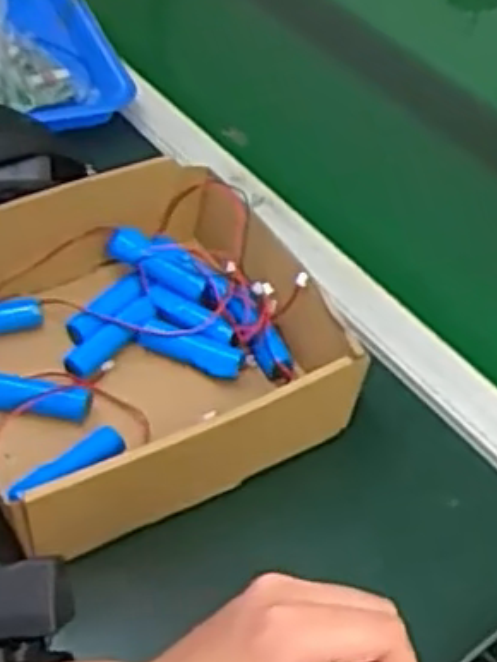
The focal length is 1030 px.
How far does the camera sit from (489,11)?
1.138m

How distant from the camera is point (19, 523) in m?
0.493

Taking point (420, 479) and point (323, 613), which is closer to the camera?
point (323, 613)

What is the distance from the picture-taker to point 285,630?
0.401 metres

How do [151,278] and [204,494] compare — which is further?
[151,278]

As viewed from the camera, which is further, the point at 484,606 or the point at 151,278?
the point at 151,278

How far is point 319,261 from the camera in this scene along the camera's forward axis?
27.95 inches

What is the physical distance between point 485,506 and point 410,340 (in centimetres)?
13.0

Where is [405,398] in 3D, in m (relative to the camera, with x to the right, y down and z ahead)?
(0.094, 0.041, 0.609)

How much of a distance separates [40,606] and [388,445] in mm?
246

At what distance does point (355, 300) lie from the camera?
0.688 m

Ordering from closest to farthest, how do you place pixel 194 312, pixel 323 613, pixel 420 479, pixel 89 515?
1. pixel 323 613
2. pixel 89 515
3. pixel 420 479
4. pixel 194 312

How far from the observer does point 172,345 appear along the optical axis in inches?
24.60

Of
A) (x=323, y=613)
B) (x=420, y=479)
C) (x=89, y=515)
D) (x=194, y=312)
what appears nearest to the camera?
(x=323, y=613)

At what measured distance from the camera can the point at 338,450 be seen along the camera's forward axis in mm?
597

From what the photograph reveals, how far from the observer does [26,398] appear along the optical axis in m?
0.588

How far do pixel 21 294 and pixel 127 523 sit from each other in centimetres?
18.3

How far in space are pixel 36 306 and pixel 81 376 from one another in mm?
67

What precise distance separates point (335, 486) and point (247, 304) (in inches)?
5.09

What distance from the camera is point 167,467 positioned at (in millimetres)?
529

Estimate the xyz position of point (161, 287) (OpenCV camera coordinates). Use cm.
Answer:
(-5.4, -2.8, 65.3)

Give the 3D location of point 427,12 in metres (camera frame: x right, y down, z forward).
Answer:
(0.213, -0.378, 1.203)

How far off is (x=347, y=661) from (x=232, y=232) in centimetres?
33.1
